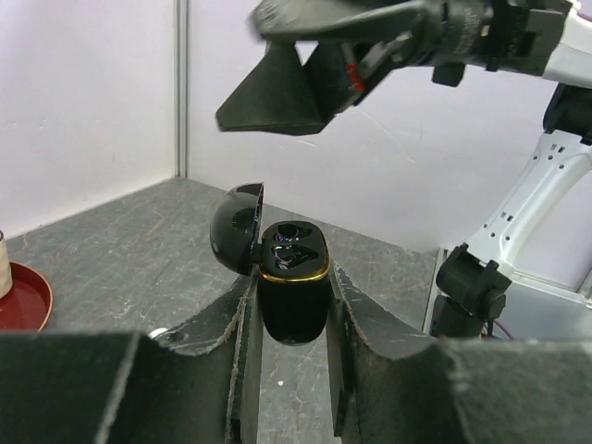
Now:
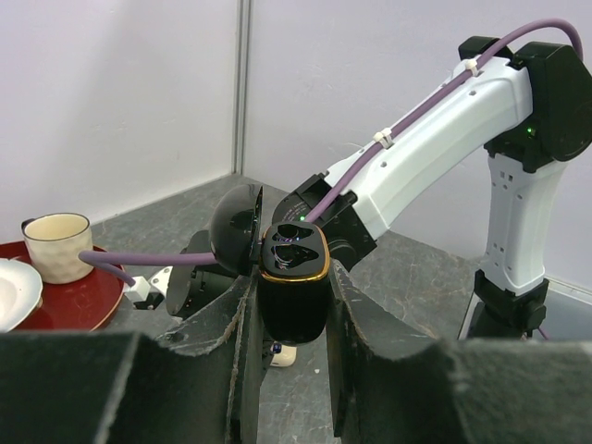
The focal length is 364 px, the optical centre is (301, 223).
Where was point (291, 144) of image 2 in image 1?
[239, 144]
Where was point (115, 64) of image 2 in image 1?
[29, 52]
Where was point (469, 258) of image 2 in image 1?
[424, 252]
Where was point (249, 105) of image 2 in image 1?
[191, 104]
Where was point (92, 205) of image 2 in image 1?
[9, 215]
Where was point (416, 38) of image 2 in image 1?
hidden
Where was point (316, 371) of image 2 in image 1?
[280, 383]
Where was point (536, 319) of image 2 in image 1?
[497, 308]
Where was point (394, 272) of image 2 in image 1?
[353, 271]
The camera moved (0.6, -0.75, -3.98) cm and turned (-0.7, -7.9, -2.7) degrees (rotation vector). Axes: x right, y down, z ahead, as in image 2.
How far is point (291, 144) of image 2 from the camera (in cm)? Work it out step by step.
In image 1: (239, 144)
Lens distortion: small
Without the rotation = (239, 144) rotated by (0.7, 7.9, 2.7) degrees = (293, 139)
Disparity in y = 139 - 144 = -5 px, too small to triangulate
Estimated depth ≈ 99.2 cm
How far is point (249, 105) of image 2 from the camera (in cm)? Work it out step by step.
In image 1: (191, 104)
Lens distortion: small
Without the rotation = (191, 104) rotated by (0.7, 7.9, 2.7) degrees = (249, 99)
Disparity in y = 99 - 105 = -6 px, too small to triangulate
Estimated depth ≈ 102.4 cm
